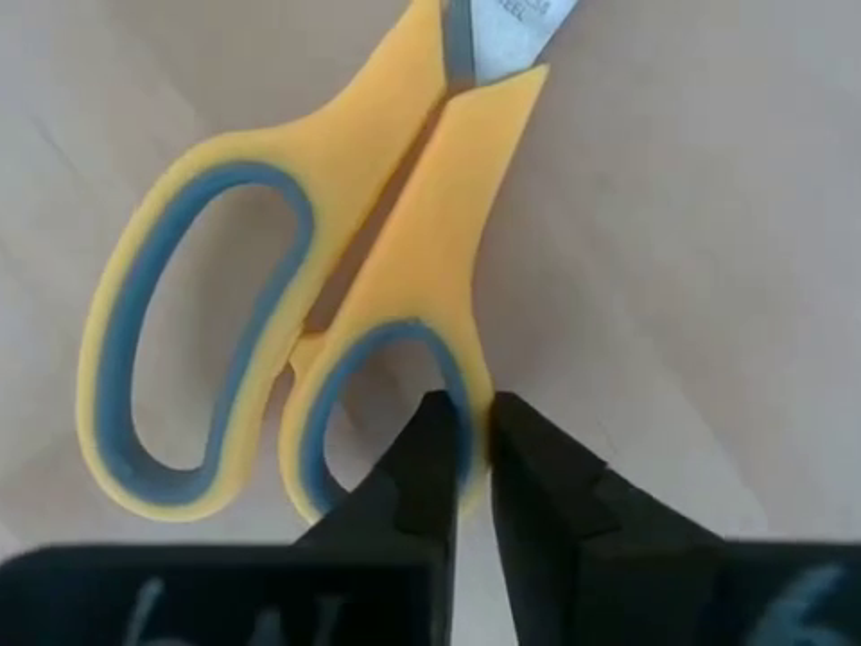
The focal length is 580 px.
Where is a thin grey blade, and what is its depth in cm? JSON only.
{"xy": [517, 26], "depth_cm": 9.6}
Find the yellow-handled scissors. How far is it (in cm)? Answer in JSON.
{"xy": [329, 155], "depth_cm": 9.5}
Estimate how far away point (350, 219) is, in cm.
9.7
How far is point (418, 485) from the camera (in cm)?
6.8
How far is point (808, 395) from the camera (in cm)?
10.9
